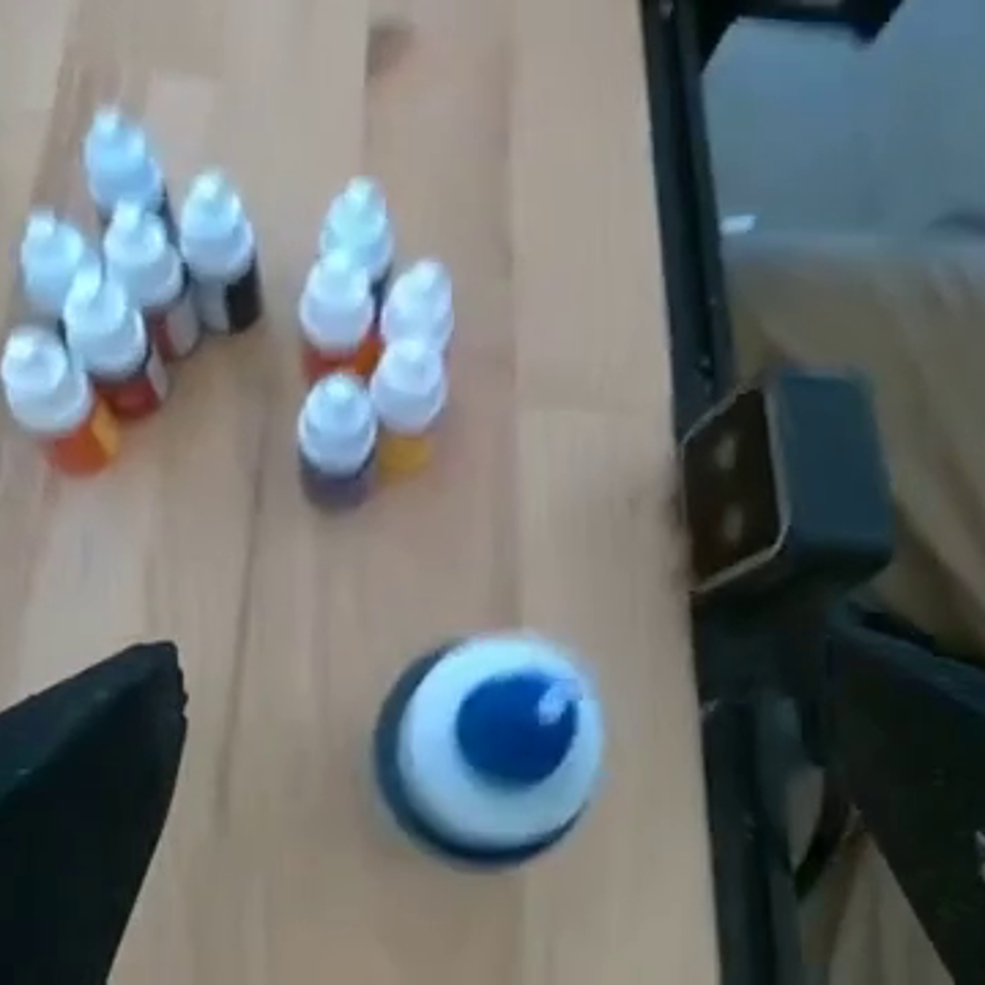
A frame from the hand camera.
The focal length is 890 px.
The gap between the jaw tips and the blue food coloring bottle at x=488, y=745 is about 1.2 centimetres.
